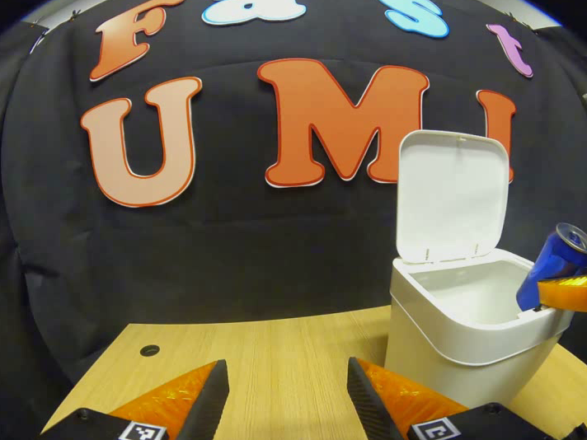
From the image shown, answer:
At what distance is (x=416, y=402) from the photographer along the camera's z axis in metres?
0.08

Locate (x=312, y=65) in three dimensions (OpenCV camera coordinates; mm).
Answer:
(46, -396, 498)

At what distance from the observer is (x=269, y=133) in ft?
1.77

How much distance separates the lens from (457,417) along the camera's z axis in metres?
0.05

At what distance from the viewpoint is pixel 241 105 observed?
0.52 metres

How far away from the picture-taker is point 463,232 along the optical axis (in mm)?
356

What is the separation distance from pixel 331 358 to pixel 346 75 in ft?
2.36

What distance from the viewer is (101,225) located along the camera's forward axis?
0.56 metres

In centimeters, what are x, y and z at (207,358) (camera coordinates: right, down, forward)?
(-20.5, 37.0, 52.2)

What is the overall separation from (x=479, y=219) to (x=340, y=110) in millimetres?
375

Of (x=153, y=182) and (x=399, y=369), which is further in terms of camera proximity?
(x=153, y=182)

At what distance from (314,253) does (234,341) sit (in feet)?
1.08

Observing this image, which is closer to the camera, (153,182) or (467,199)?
(467,199)

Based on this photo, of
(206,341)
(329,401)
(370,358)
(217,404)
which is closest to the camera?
(217,404)

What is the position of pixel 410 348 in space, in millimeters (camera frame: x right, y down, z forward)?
(149, 175, 268)

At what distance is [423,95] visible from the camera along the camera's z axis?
525mm

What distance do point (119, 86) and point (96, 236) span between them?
0.45 metres

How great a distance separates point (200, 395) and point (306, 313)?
62.6cm

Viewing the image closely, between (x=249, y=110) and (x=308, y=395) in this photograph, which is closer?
(x=308, y=395)

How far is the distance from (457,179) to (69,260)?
863 millimetres

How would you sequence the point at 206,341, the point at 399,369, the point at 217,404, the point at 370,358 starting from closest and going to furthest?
the point at 217,404
the point at 399,369
the point at 370,358
the point at 206,341

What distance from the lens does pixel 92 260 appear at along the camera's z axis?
0.57 m

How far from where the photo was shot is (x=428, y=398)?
79mm
